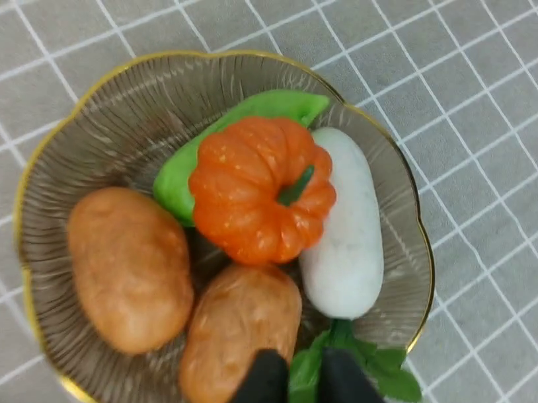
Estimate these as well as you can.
the orange pumpkin at column 259, row 219_width: 0.07 meters
the orange pumpkin at column 259, row 219 z distance from camera: 0.29 meters
